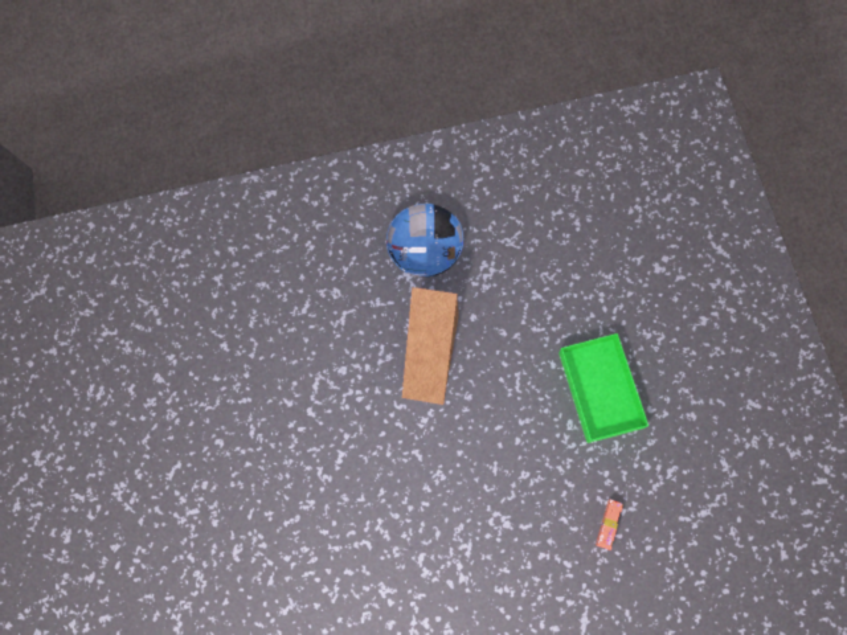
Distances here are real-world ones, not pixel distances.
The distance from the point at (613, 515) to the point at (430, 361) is 356 mm.
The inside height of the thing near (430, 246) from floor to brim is 36 mm.
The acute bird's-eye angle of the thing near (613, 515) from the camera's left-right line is 70 deg.
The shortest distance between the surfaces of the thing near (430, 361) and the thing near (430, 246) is 47 mm.
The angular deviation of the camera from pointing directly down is 16 deg.
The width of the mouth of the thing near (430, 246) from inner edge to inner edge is 126 mm.
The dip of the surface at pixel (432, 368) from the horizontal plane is 39 deg.
